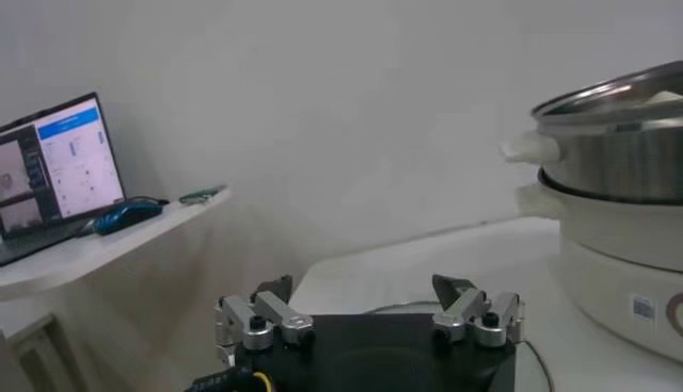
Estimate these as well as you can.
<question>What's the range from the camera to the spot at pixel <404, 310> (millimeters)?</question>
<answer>about 484 millimeters</answer>
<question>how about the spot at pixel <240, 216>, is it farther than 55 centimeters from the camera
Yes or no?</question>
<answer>yes</answer>
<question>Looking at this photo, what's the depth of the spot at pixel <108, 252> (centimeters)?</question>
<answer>about 39.7 centimeters</answer>
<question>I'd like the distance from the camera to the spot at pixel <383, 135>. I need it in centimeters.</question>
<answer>about 68.1 centimeters</answer>
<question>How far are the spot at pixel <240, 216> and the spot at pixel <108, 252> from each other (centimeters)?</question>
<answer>about 40.2 centimeters</answer>
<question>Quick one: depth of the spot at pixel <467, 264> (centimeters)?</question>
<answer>about 55.7 centimeters</answer>
